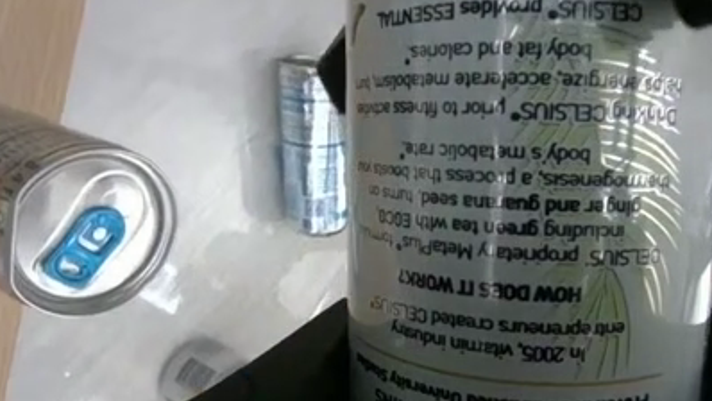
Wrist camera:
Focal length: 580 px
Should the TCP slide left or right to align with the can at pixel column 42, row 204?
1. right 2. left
2
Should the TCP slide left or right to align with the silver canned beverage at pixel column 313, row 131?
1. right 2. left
2
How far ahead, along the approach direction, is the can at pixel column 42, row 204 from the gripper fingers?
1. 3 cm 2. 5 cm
2
